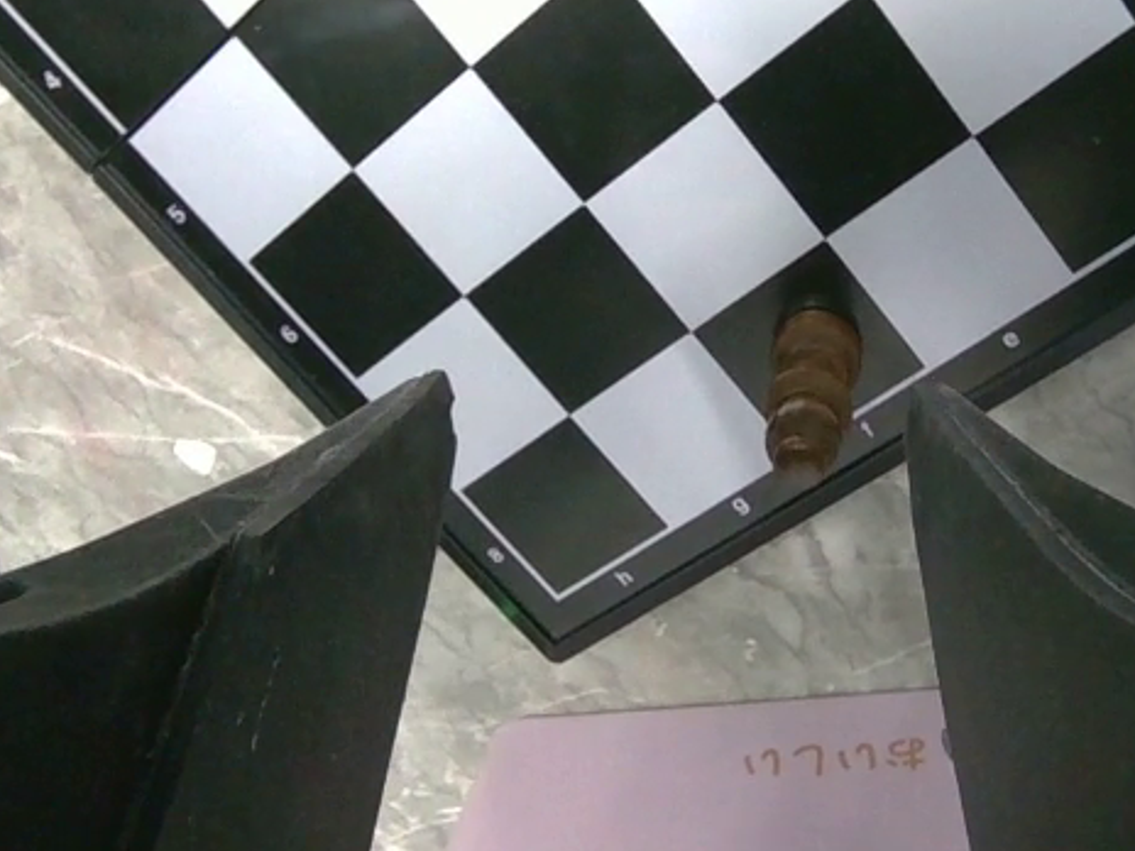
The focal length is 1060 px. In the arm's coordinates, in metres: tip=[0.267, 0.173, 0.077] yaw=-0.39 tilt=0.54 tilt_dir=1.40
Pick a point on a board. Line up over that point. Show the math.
Board: pixel (593, 20)
Spot straight below the gripper: (722, 279)
Offset right in the picture ≈ -0.023 m
Offset up in the picture ≈ 0.047 m
Picture right, in the arm's axes = (cos(yaw), sin(yaw)) = (cos(-0.39), sin(-0.39)) = (0.925, -0.380)
Picture up, in the arm's axes = (-sin(yaw), cos(yaw)) = (0.380, 0.925)
Move = offset right × picture right + offset up × picture up = -0.023 × (0.925, -0.380) + 0.047 × (0.380, 0.925) = (-0.003, 0.052) m
Target = tip + move = (0.267, 0.173) + (-0.003, 0.052) = (0.264, 0.225) m
Length of the move = √((-0.003)² + 0.052²) = 0.052 m
Lined up already (within 0.02 m)? 0.052 ≥ 0.02, so no
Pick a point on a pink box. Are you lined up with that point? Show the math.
Pink box: pixel (801, 781)
Spot straight below the gripper: (722, 279)
Offset right in the picture ≈ 0.017 m
Offset up in the picture ≈ -0.113 m
Picture right, in the arm's axes = (cos(yaw), sin(yaw)) = (cos(-0.39), sin(-0.39)) = (0.925, -0.380)
Picture up, in the arm's axes = (-sin(yaw), cos(yaw)) = (0.380, 0.925)
Move = offset right × picture right + offset up × picture up = 0.017 × (0.925, -0.380) + (-0.113) × (0.380, 0.925) = (-0.027, -0.111) m
Target = tip + move = (0.267, 0.173) + (-0.027, -0.111) = (0.240, 0.062) m
Length of the move = √((-0.027)² + (-0.111)²) = 0.114 m
Lined up (within 0.02 m)? 0.114 ≥ 0.02, so no
